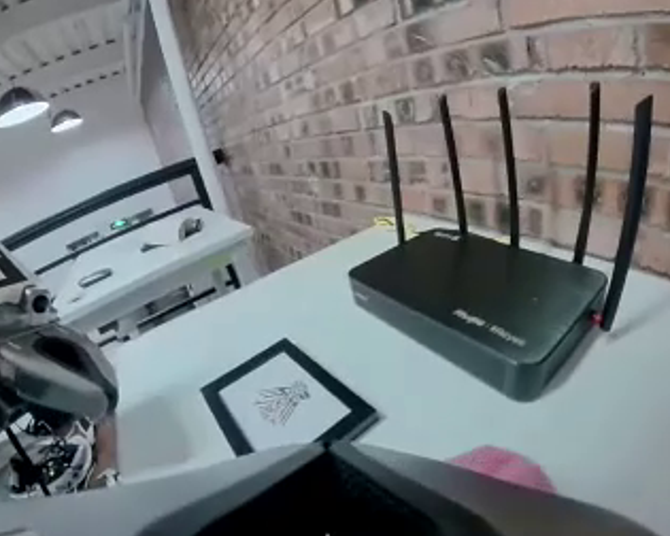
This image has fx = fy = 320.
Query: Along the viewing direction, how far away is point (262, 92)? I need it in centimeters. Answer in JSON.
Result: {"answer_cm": 102.9}
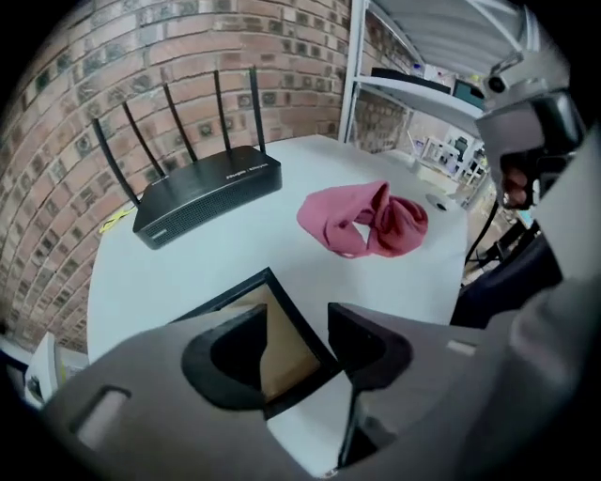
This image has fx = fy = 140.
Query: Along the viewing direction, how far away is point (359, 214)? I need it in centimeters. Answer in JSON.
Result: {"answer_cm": 18.2}
